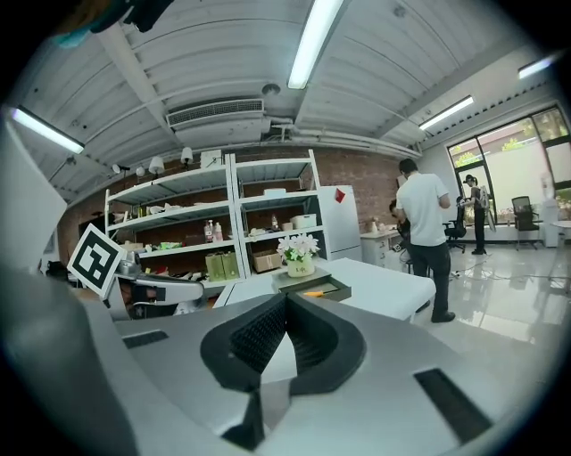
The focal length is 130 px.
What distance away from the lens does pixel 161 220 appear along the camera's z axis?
136.1cm

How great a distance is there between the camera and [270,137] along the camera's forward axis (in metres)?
2.004

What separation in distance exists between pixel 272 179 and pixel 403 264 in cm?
221.4

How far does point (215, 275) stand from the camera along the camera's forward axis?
1304 millimetres

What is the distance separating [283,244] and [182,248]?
1299 millimetres

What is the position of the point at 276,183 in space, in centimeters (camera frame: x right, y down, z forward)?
(-16.6, -70.7, 207.5)

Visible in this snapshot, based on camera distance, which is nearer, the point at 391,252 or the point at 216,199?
the point at 391,252

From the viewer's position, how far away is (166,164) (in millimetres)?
1747

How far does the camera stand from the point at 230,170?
1363 millimetres

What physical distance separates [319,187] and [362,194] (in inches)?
57.23

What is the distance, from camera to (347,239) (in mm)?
1661

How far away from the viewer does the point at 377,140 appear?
7.012 ft

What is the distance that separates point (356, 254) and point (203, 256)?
217.9 cm

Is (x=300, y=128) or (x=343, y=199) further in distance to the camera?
(x=300, y=128)

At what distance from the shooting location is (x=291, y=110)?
1739mm

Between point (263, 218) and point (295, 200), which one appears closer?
point (295, 200)

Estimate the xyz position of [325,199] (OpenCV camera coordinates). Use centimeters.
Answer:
(47.7, -35.3, 161.4)
